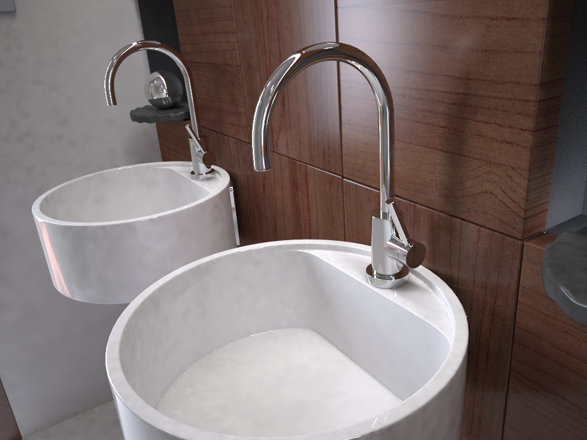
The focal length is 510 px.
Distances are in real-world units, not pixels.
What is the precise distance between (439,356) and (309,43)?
0.49m

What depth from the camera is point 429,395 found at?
1.52 ft

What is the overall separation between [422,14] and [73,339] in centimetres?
148

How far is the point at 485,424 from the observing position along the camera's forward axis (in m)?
0.67

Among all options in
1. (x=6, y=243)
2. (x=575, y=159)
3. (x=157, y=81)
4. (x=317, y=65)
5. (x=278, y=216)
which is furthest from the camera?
(x=6, y=243)

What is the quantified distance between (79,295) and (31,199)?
0.58m

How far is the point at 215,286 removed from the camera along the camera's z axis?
2.53 feet

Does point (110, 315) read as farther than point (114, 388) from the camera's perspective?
Yes

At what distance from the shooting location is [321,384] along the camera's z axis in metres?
0.71

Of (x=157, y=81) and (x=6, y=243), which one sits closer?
(x=157, y=81)

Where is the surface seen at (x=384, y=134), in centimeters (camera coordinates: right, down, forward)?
(11, -10, 60)

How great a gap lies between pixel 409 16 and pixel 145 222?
1.91ft

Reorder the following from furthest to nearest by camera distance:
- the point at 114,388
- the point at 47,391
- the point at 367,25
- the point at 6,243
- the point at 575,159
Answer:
1. the point at 47,391
2. the point at 6,243
3. the point at 367,25
4. the point at 575,159
5. the point at 114,388

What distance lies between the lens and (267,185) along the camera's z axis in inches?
40.4

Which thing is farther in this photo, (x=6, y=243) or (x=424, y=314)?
(x=6, y=243)

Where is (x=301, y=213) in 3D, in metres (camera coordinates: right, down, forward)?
(0.01, -0.01, 0.94)

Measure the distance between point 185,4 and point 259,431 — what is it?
917 millimetres

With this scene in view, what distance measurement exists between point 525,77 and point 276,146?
0.53 m

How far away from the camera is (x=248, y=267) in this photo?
79 cm

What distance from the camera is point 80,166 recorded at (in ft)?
4.86

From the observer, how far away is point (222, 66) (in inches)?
41.5

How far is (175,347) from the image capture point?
733 mm

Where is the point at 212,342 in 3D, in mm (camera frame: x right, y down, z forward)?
(-127, 192, 795)
